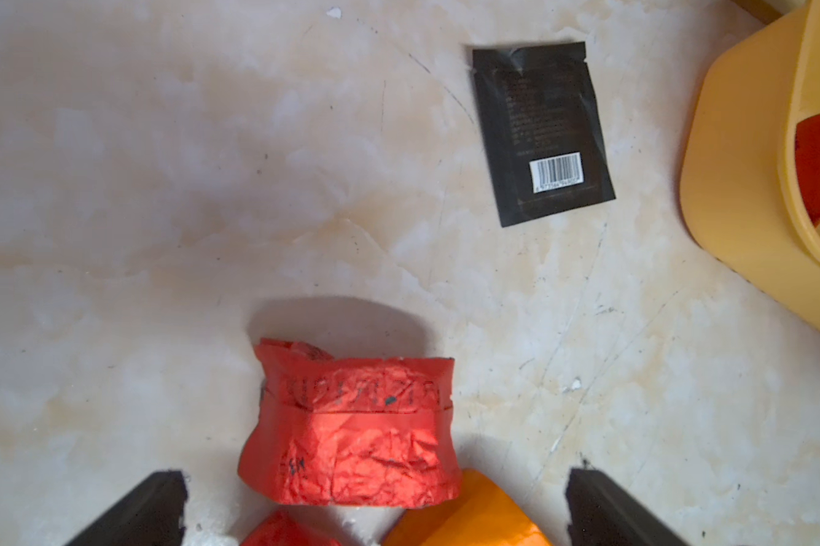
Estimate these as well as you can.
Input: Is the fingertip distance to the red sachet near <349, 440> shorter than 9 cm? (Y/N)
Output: Y.
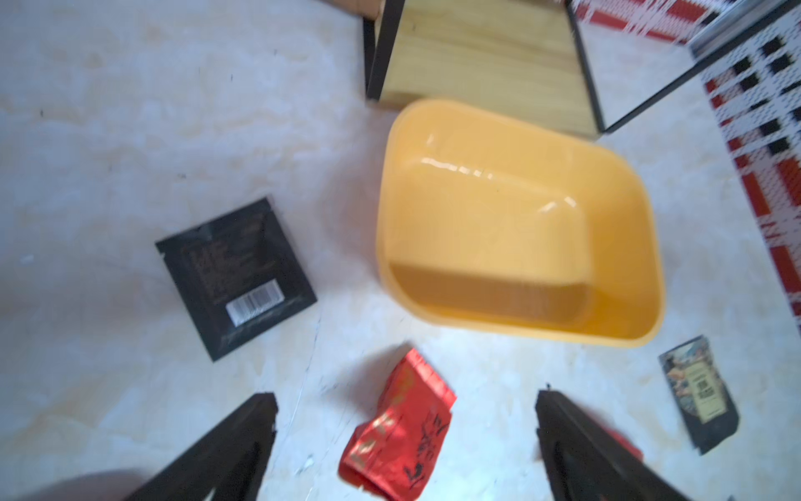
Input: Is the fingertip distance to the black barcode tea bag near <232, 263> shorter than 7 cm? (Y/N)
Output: N.
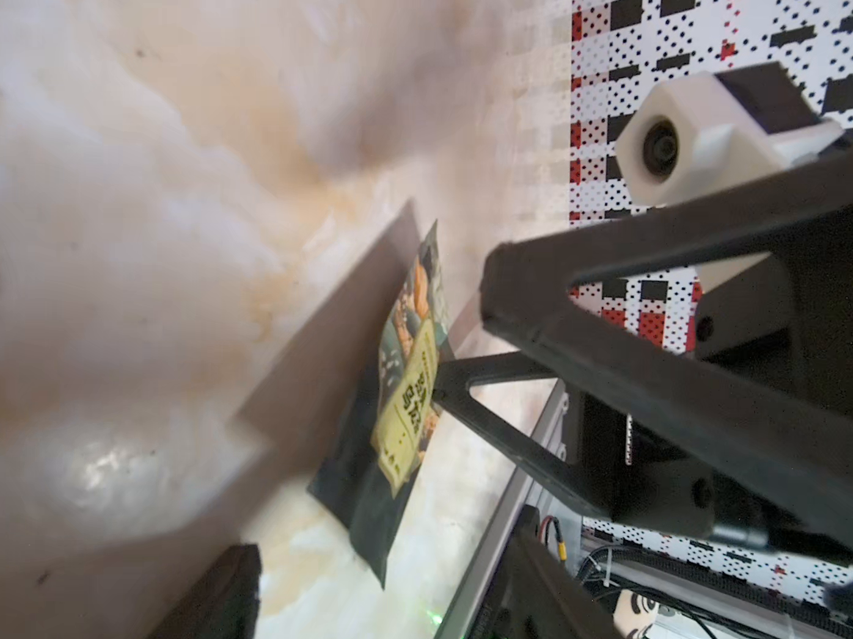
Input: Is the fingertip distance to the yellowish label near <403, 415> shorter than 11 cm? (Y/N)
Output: Y.
